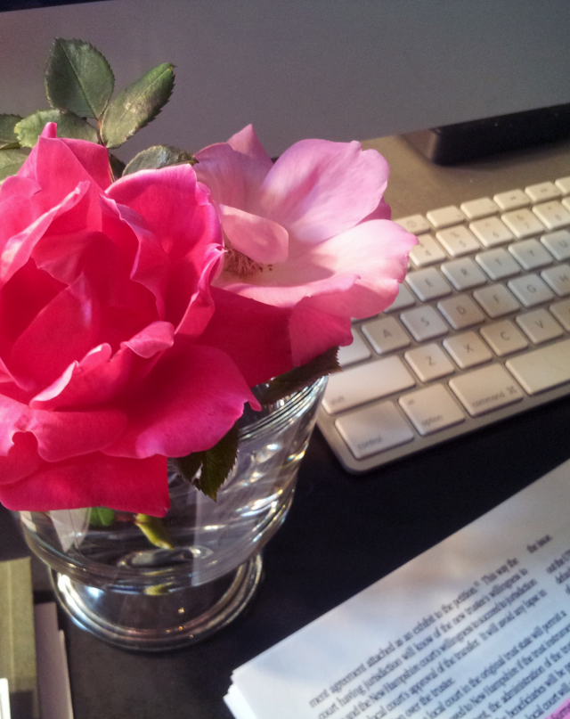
distance from camera to the green leaf @ (x=137, y=105)? Measure in m. -> 0.260
Less than 0.2 meters between the lens and the glass vase base? -> no
Could you check which is nearer to the camera, the rose petal @ (x=335, y=272) or the keyboard key @ (x=365, y=384)? -> rose petal
How far away from the viewer does the clear glass vase sit? Measure in m. -> 0.320
Say which is more distant from the camera: the surface at (x=248, y=583) or the light pink rose @ (x=307, y=233). -> surface at (x=248, y=583)
The surface at (x=448, y=412) is less than 0.22 meters from camera, true? -> no
Give me the range from the camera to the surface at (x=487, y=572). Measure in m. -> 0.373
depth of the surface at (x=523, y=459)
Measure in m. -> 0.424
